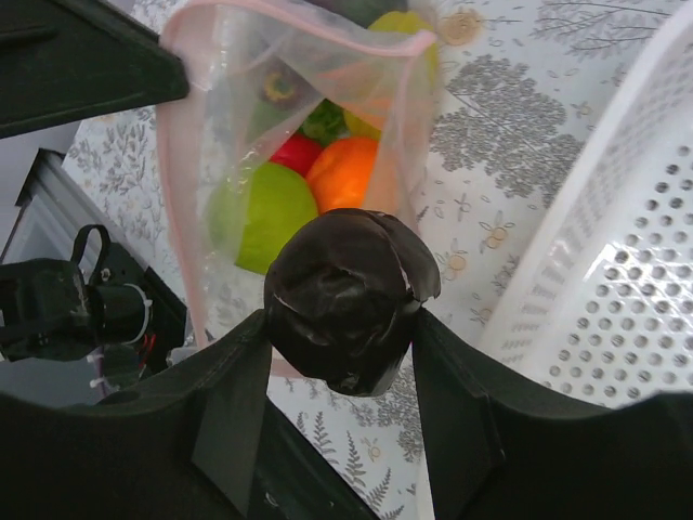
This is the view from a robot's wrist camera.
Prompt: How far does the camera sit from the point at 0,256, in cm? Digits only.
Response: 63.1

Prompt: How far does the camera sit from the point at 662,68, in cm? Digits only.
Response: 20.2

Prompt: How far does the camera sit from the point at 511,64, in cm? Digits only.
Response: 30.9

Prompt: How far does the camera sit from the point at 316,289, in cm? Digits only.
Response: 12.2

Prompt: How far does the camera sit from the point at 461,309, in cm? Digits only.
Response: 31.3

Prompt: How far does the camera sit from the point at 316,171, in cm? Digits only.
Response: 30.8

